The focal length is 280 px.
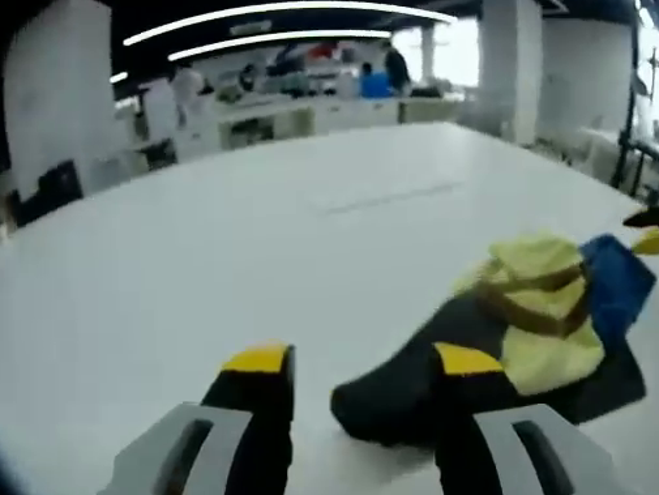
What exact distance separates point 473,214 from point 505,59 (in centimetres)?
450.4

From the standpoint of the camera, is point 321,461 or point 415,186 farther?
point 415,186

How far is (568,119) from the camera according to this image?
9.338 feet

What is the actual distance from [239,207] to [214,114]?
6.199ft

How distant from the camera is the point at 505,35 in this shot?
266.8 centimetres

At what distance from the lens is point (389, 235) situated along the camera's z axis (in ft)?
1.208

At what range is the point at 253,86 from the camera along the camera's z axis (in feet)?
16.076

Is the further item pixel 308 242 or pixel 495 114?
pixel 495 114

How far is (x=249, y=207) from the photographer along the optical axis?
0.486 metres

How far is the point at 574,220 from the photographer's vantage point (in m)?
0.347

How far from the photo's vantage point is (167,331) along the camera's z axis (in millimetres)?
258

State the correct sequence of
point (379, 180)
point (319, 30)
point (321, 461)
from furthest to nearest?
point (319, 30) > point (379, 180) > point (321, 461)

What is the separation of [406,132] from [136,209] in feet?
2.894

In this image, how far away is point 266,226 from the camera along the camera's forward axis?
420mm

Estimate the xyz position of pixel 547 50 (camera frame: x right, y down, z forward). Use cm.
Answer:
(358.4, -330.7, 264.3)

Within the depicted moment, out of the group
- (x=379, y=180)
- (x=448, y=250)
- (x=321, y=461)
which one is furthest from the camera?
(x=379, y=180)

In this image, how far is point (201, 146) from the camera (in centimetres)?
192.2

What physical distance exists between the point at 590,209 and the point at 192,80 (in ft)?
14.456

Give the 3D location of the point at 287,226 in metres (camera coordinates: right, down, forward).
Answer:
(-0.063, -0.031, 0.414)

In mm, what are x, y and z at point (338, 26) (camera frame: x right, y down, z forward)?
(55, -4876, 4744)

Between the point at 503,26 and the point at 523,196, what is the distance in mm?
4548

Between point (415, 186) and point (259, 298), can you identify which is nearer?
point (259, 298)

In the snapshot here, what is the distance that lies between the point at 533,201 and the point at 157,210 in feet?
2.536
